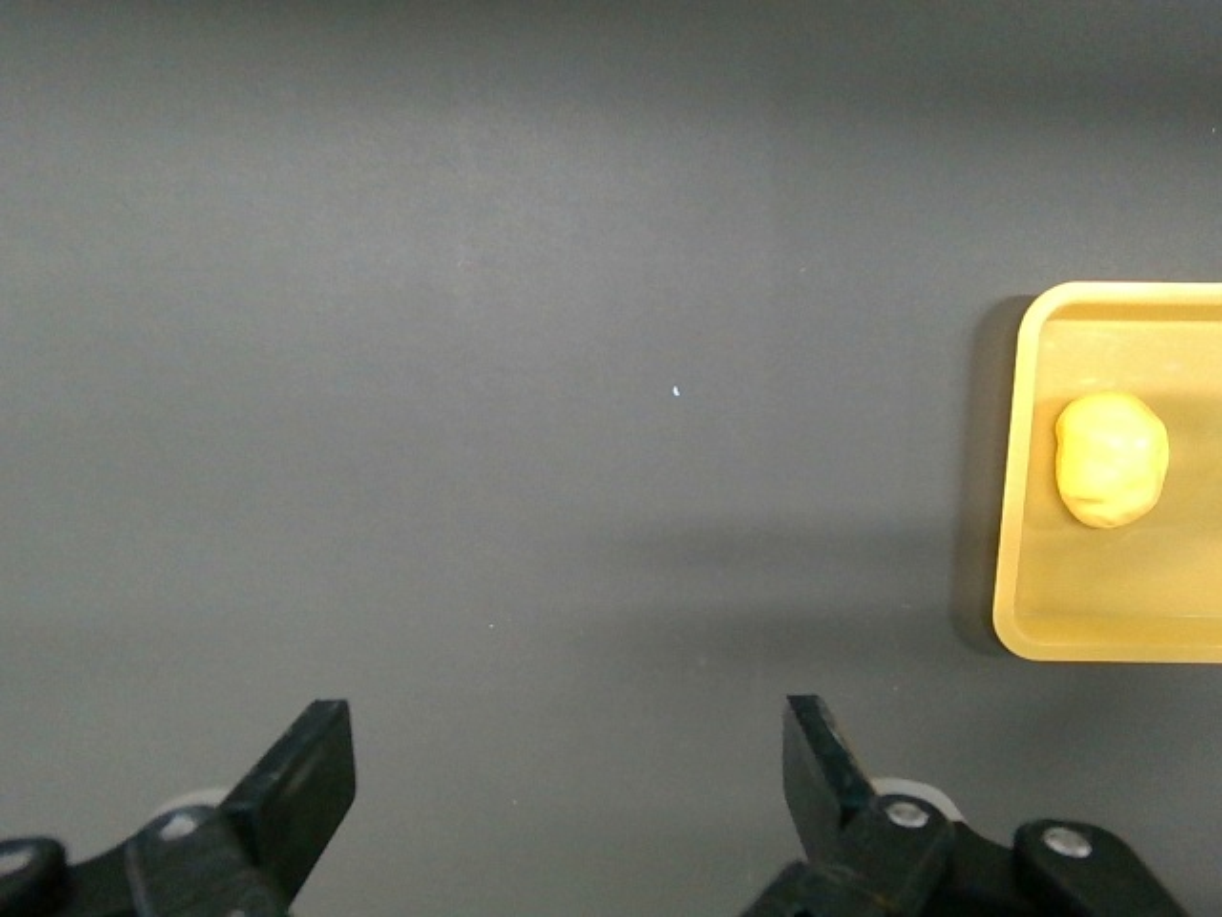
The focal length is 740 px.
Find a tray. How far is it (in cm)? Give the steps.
Pixel: (1108, 619)
Edges: (1106, 283), (1106, 661)
Size in the image = 661 - 283 = 378 px
Physical size ~ 26.5 cm
Distance = focal length * physical size / size in the image = 740 * 26.5 / 378 = 51.9 cm
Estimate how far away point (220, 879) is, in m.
0.088
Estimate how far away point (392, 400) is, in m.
0.532
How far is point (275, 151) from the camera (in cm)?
50.8
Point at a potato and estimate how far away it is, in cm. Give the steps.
Pixel: (1108, 461)
Edges: (1112, 392), (1112, 528)
Size in the image = 528 - 392 = 136 px
Physical size ~ 9.1 cm
Distance = focal length * physical size / size in the image = 740 * 9.1 / 136 = 49.5 cm
